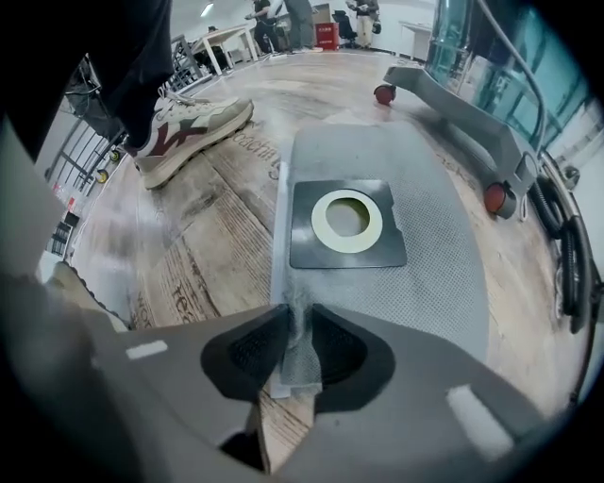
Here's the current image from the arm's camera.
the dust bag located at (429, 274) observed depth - 104 mm.
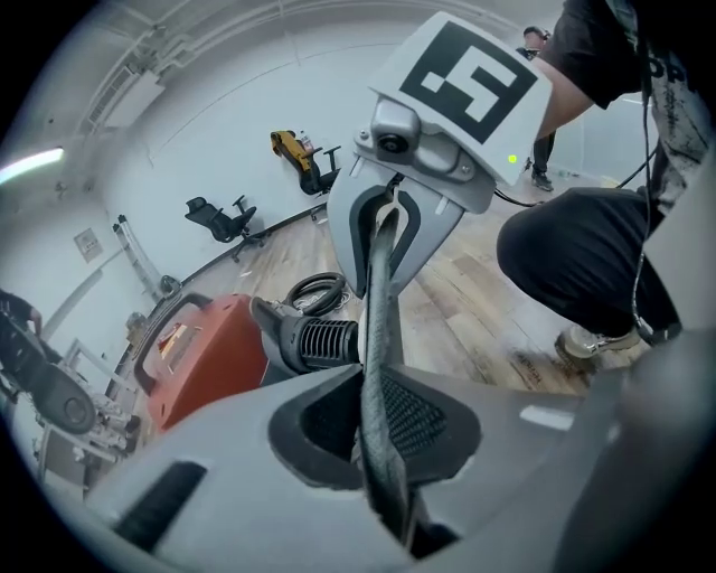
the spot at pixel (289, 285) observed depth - 1010 mm.
